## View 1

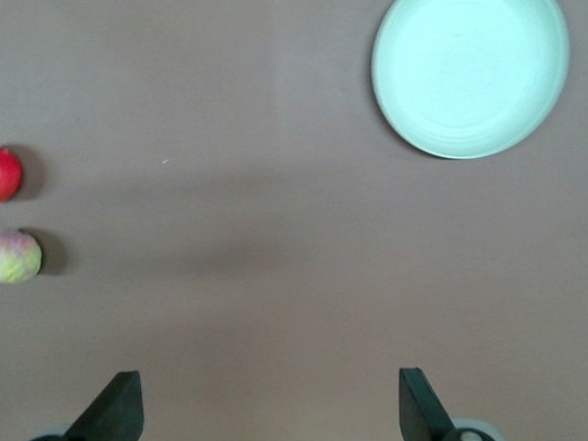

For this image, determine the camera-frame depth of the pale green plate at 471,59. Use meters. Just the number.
0.53
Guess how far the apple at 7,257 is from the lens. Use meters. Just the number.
0.56
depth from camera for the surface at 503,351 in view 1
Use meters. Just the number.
0.62
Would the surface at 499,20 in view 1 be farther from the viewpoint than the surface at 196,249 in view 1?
Nope.
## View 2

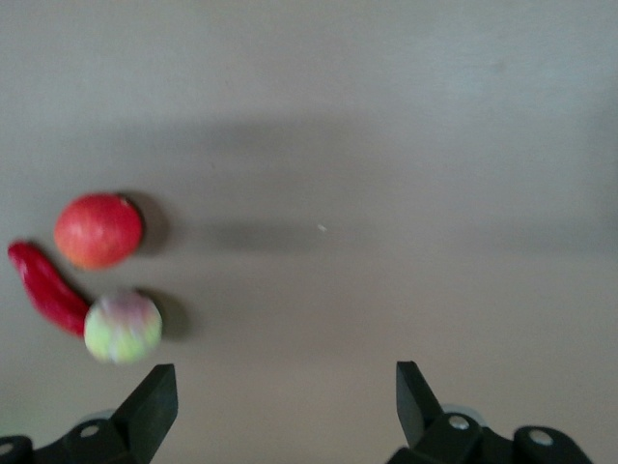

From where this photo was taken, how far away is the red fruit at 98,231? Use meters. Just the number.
0.35
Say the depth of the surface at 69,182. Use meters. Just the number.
0.41
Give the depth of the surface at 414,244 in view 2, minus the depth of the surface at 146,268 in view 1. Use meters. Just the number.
-0.24
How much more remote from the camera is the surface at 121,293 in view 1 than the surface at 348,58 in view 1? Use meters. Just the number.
0.09
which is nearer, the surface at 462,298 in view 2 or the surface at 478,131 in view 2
surface at 478,131 in view 2
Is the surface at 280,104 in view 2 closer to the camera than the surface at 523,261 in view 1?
Yep.
